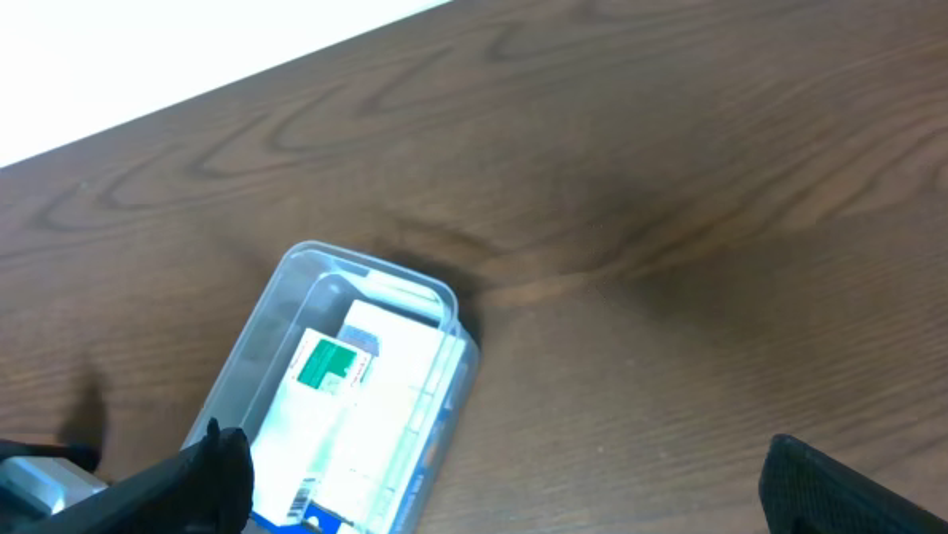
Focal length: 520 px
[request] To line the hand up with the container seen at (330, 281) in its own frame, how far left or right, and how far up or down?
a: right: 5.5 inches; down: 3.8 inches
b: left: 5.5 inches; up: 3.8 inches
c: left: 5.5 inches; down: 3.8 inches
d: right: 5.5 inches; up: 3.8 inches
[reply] c
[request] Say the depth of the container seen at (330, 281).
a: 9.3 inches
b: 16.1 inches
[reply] b
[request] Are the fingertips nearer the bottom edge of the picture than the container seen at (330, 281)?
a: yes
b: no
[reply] a
